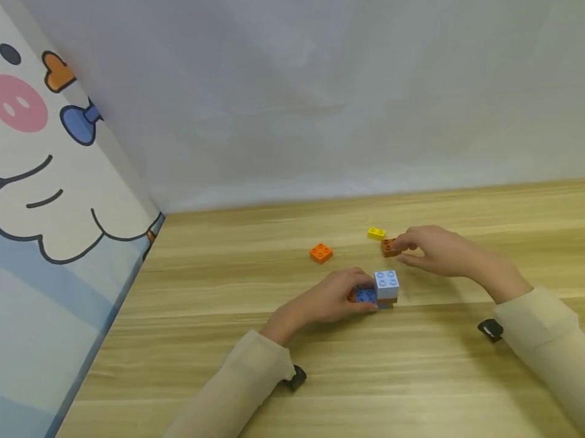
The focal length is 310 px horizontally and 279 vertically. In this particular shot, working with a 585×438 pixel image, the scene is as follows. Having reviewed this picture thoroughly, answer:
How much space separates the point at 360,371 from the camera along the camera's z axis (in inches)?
16.83

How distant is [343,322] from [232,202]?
1.266 feet

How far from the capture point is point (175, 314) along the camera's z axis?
1.825ft

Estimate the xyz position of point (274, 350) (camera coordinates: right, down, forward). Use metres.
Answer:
(-0.022, 0.182, 0.386)

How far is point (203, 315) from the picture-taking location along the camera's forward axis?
542 millimetres

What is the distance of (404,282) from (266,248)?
27.3 cm

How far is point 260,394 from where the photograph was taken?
373 mm

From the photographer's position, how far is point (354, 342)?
1.537ft

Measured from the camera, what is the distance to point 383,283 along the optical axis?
453mm

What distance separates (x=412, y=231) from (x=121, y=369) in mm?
512

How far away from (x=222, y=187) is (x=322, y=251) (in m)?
0.279

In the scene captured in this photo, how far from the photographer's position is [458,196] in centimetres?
60.4

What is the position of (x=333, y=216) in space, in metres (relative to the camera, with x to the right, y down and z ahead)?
(0.087, -0.007, 0.655)

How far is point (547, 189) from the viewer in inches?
22.36

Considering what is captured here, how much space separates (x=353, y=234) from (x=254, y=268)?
0.208 m

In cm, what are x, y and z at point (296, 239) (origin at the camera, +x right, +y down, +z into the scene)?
(0.9, 4.8, 63.3)

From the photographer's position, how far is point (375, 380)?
41.7 cm
